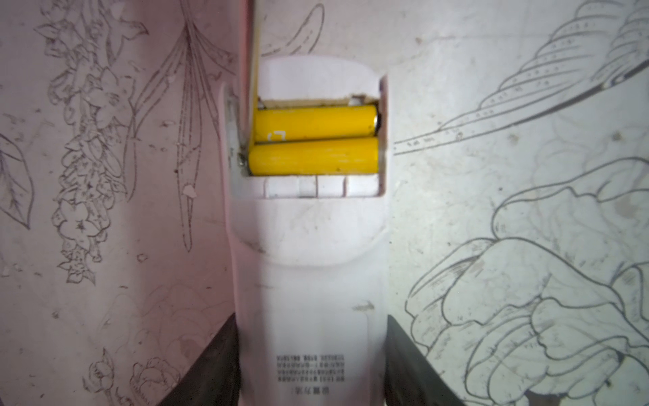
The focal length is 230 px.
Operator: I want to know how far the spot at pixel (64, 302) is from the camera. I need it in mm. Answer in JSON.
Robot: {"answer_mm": 108}
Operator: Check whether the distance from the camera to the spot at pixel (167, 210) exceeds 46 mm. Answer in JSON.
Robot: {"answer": true}
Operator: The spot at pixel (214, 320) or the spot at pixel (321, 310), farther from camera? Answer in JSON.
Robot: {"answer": "spot at pixel (214, 320)"}
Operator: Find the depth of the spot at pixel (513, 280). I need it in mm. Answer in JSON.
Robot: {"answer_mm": 90}
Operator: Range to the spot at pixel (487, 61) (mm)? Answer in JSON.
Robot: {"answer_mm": 80}
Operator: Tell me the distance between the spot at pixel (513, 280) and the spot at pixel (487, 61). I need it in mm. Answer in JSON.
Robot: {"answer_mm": 78}
